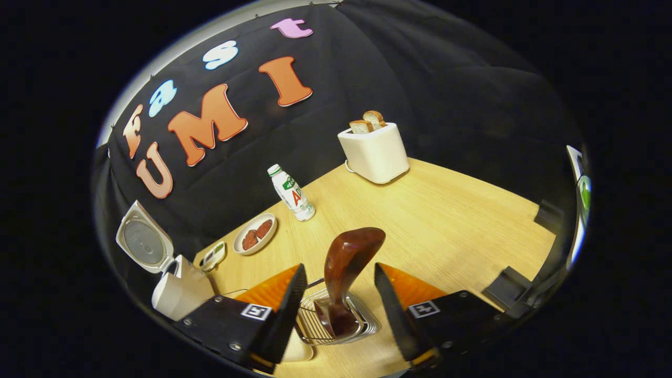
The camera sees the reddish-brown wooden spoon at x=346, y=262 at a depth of ten centimetres.
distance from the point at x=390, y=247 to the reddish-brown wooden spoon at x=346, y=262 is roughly twenty-two centimetres
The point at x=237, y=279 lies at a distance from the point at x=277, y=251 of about eighteen centimetres.
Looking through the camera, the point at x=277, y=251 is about forty-two centimetres away.
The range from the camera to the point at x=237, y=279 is thirty-eight centimetres.
